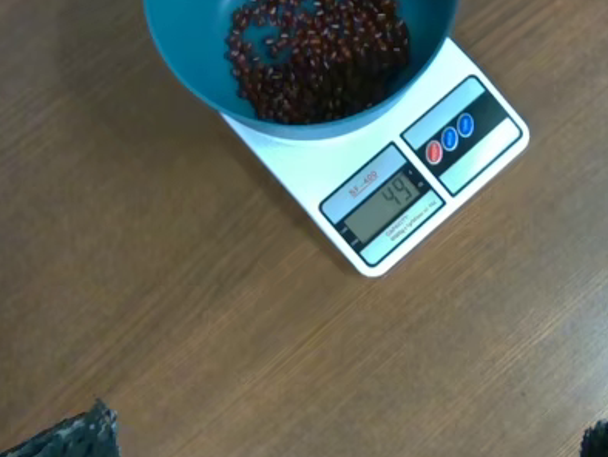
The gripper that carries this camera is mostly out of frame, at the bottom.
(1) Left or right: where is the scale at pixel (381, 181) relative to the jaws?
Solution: Right
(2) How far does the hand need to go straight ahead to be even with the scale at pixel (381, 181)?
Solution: 25.6 centimeters
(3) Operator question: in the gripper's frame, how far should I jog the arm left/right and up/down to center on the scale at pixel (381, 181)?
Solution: Right: 1.6 centimeters, then down: 2.4 centimeters
